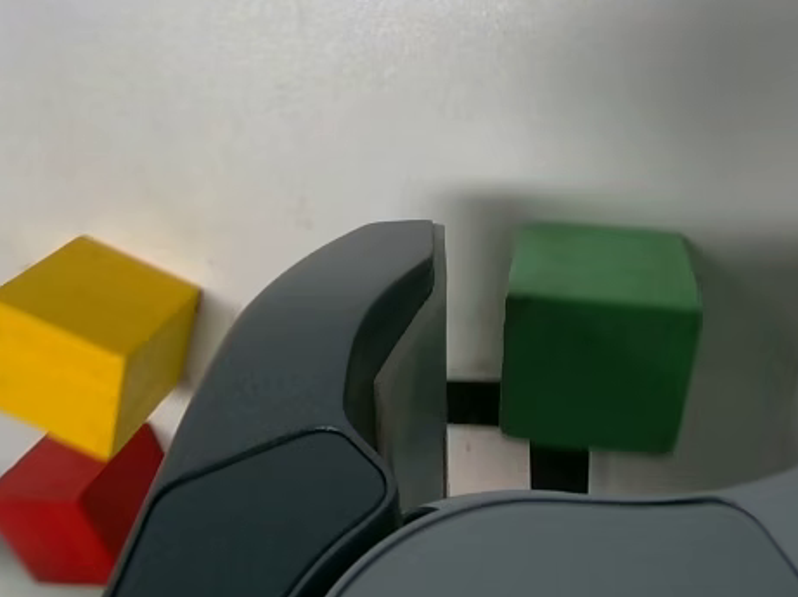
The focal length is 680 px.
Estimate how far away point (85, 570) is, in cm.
23.2
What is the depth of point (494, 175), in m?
0.164
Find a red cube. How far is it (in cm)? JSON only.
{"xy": [63, 504], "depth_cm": 21.0}
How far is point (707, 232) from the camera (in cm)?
15.9
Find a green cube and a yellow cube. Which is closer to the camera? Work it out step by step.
Green cube: at (601, 334), depth ~ 13.1 cm
Yellow cube: at (89, 331), depth ~ 17.6 cm
Depths: 13.1 < 17.6
Closer: green cube
